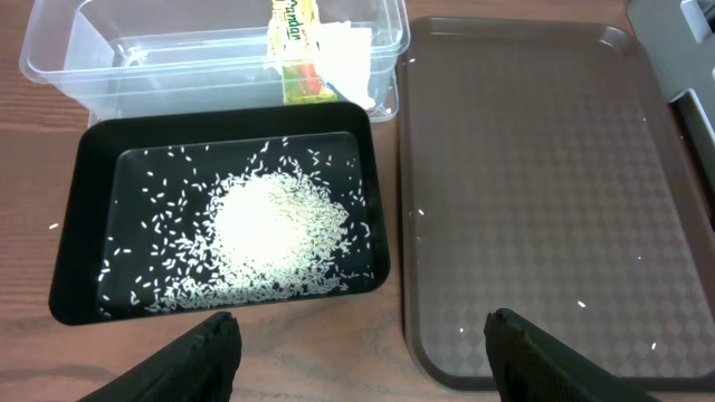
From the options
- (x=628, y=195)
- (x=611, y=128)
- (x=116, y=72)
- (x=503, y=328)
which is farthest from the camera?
(x=611, y=128)

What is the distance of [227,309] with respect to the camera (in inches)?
12.46

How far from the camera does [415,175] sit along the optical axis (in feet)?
1.20

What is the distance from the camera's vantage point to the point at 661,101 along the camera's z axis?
0.40 meters

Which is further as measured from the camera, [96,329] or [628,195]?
[628,195]

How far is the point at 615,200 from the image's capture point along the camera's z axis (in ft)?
1.19

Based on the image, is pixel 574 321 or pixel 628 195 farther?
pixel 628 195

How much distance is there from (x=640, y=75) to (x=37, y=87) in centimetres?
69.0

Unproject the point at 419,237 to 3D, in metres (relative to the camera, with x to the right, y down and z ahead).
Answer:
(0.055, 0.033, 0.343)

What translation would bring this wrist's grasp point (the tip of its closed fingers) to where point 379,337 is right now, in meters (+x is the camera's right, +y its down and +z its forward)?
(0.017, 0.084, 0.218)

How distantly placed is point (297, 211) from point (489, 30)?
0.32 m

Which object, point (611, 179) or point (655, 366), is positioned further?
point (611, 179)

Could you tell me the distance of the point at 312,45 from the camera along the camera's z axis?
348 millimetres

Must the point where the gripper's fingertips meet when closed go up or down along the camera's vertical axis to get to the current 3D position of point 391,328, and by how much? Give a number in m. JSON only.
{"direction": "down", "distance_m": 0.077}

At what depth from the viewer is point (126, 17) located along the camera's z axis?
376mm

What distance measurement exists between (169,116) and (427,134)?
0.25 metres

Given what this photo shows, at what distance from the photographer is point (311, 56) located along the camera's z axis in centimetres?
30.9

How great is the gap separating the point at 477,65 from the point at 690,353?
34.7 centimetres

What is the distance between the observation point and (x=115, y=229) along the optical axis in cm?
33.8

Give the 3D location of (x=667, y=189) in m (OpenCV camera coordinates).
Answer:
(0.316, -0.013, 0.370)

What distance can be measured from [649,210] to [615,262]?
73 millimetres

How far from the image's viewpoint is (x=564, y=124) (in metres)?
0.40

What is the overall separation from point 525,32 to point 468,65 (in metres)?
0.09

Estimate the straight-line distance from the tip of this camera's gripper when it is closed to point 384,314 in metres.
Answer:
0.24

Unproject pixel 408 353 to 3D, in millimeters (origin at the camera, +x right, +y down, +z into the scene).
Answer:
(41, 130, 310)

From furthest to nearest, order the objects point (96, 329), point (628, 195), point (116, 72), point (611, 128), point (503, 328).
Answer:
point (611, 128), point (628, 195), point (96, 329), point (116, 72), point (503, 328)

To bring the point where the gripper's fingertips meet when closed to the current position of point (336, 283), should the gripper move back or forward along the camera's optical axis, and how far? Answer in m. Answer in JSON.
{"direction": "forward", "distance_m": 0.231}
